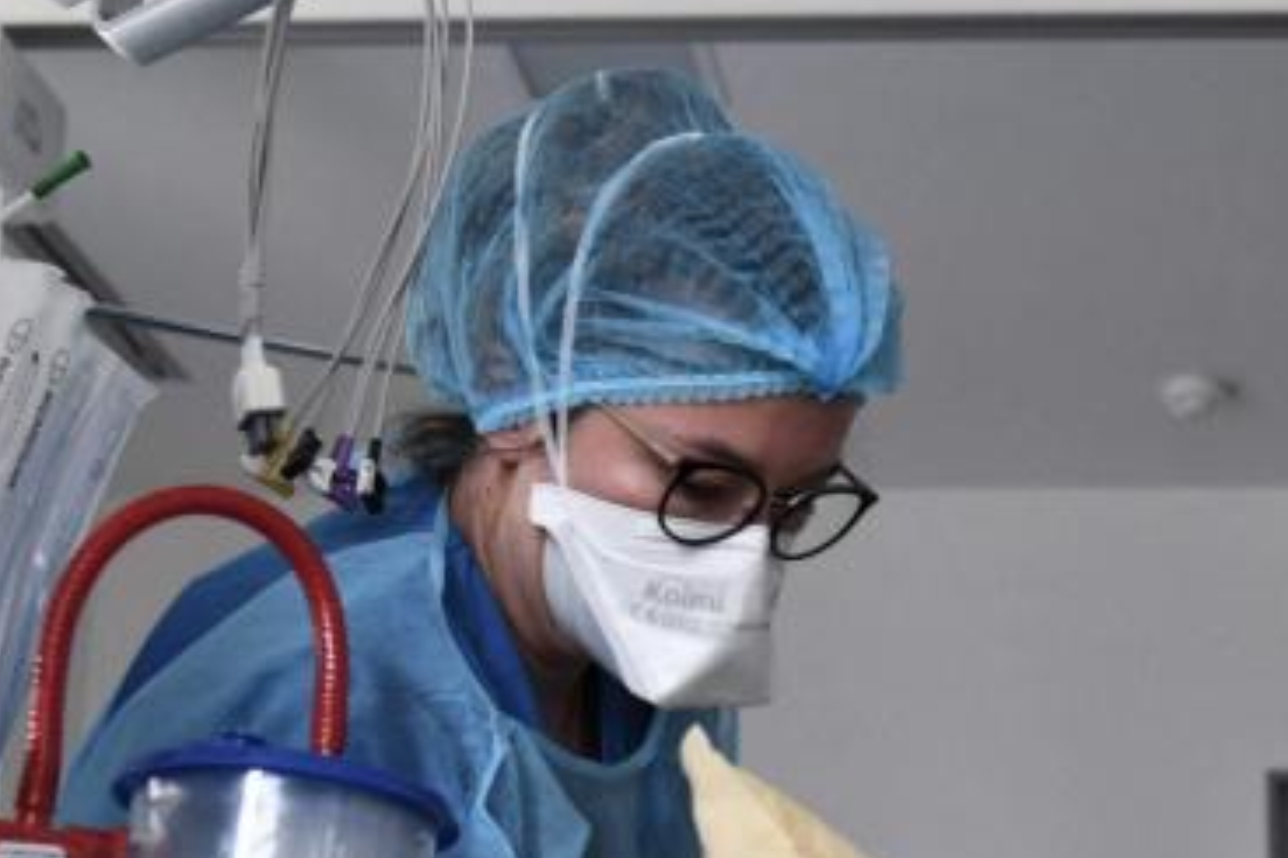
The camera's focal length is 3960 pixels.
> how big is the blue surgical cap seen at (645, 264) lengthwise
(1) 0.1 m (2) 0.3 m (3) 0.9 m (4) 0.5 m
2
